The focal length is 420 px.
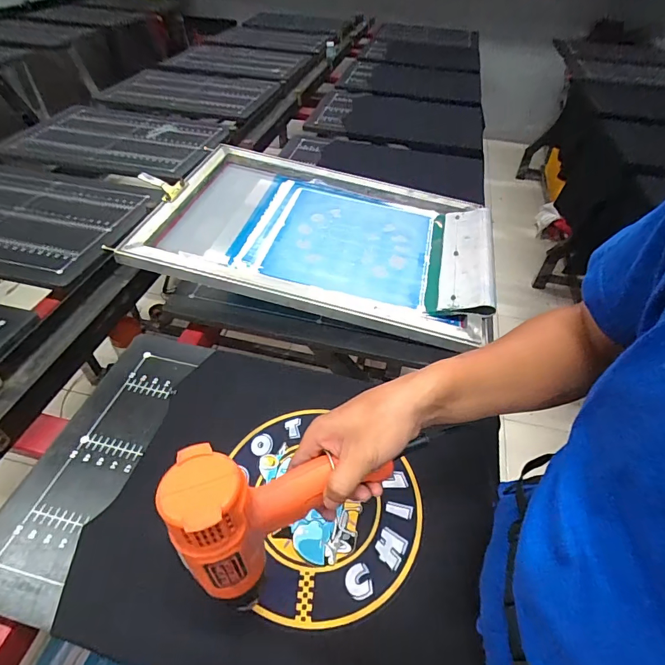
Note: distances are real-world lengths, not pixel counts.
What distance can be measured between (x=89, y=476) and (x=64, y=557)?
98 mm

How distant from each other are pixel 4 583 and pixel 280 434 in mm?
340

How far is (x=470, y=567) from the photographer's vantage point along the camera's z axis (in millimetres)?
493

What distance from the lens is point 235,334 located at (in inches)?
28.04

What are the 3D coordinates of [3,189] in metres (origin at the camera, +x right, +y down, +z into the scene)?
(-0.847, -0.368, 1.073)

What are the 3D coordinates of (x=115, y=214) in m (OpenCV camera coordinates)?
(-0.551, -0.299, 1.057)

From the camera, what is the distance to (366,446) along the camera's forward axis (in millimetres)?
323

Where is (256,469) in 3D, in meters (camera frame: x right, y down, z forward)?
(-0.103, 0.184, 0.561)

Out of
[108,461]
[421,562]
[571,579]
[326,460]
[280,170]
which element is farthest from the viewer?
[280,170]

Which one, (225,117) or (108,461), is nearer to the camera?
(108,461)

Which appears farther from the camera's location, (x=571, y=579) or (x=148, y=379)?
(x=148, y=379)

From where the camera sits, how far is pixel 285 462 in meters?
0.562

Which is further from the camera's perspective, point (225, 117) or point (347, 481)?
point (225, 117)

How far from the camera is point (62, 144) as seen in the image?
1.267 meters

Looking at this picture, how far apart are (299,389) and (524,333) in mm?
367

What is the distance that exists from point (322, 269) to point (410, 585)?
21.37 inches

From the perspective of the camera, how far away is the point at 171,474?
31.1 cm

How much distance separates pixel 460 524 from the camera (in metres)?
0.522

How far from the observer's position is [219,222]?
1.241 meters

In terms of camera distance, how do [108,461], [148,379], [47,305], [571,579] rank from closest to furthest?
[571,579], [108,461], [148,379], [47,305]

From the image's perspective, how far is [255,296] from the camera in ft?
2.448

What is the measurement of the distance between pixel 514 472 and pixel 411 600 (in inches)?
12.89

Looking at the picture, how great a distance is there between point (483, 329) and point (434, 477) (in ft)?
0.988
